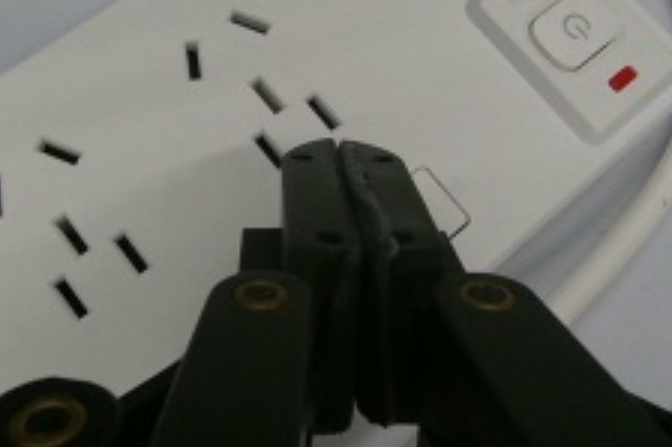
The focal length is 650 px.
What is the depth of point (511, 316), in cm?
7.1
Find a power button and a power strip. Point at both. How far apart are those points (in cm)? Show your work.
Power button: pixel (574, 28), depth ≈ 12.9 cm
Power strip: pixel (400, 19), depth ≈ 13.0 cm
Offset across the image ≈ 3.5 cm
Depth offset = 13.0 - 12.9 = 0.1 cm
Distance = sqrt(offset across the image^2 + depth offset^2) = sqrt(3.5^2 + 0.1^2) = 3.5 cm
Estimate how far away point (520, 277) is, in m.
0.141
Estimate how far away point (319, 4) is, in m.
0.129
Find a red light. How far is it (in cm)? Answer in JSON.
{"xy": [625, 79], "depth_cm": 12.8}
